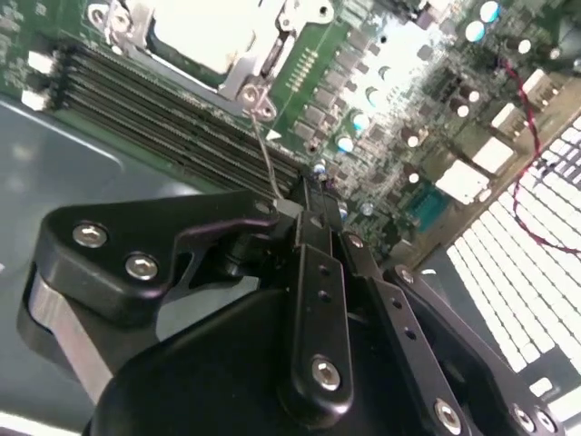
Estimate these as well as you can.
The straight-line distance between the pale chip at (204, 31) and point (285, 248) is 11.9 centimetres.
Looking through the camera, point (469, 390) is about 8.9 centimetres away.
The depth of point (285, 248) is 11.3 centimetres.
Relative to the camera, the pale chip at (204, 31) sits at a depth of 16.9 centimetres.
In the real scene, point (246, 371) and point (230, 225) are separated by 4.3 centimetres, point to point.
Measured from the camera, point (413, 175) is 19.9 centimetres away.
